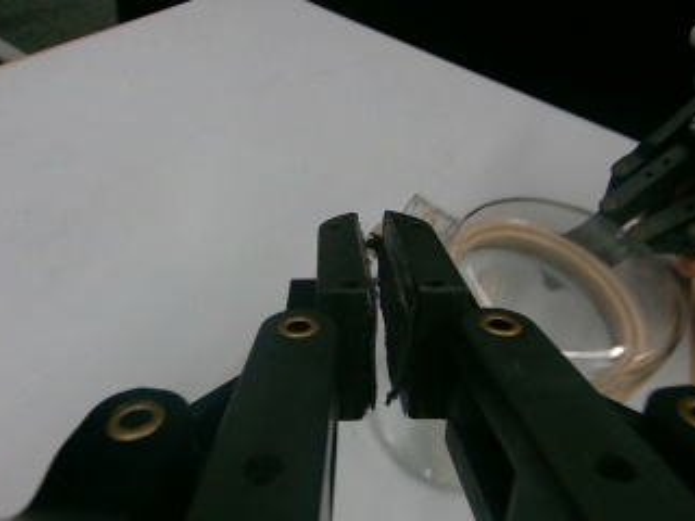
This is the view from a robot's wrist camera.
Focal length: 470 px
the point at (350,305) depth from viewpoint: 8.3 cm
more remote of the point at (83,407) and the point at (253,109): the point at (253,109)
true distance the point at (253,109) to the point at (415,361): 32.2 cm
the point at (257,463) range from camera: 5.1 cm
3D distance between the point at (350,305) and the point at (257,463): 3.6 cm
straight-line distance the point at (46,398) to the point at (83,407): 1.6 cm
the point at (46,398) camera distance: 19.4 cm
